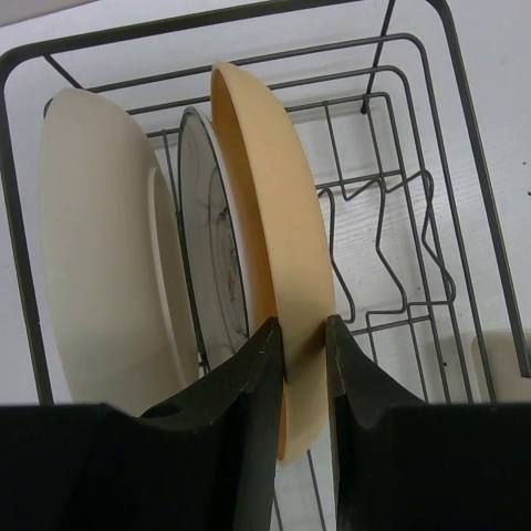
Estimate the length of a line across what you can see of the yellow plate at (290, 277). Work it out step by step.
Physical span ≈ 13.8 cm
Opposite edges: (249, 73), (318, 434)
Span in pixels = √((318 - 249)² + (434 - 73)²) = 368 px
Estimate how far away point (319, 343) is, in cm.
14.9
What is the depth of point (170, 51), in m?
0.34
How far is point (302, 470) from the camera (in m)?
0.33
